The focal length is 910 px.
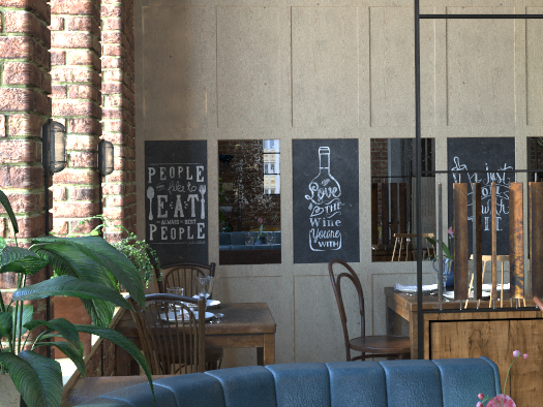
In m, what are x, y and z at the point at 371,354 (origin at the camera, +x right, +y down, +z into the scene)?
(0.60, 0.91, 5.47)

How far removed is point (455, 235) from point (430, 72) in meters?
2.00

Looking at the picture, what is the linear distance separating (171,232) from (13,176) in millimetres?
3262

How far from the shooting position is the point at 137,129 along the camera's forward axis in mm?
5520

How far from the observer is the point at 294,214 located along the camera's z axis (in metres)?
5.60

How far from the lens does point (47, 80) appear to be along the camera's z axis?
8.32 ft

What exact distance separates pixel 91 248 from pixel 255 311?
2.77 m

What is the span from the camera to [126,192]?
16.1 feet

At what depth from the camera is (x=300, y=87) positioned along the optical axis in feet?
18.3

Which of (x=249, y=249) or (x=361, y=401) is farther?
(x=249, y=249)

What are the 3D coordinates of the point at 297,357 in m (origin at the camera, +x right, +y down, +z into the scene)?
(0.16, 0.95, 5.63)

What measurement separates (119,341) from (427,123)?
3863 millimetres

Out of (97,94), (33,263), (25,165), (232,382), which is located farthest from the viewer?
(97,94)

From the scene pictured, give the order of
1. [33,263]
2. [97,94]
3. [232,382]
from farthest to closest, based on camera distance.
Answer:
1. [97,94]
2. [232,382]
3. [33,263]

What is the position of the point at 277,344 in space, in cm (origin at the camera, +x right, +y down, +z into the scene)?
(4, 87, 562)

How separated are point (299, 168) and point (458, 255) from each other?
187 cm

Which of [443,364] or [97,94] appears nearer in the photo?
[443,364]

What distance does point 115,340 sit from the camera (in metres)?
2.11

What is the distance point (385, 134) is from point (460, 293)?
1907 mm

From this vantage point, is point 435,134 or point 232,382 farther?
point 435,134

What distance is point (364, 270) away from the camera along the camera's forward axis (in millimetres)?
5632

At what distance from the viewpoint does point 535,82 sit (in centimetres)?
568

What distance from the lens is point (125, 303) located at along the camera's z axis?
78.6 inches
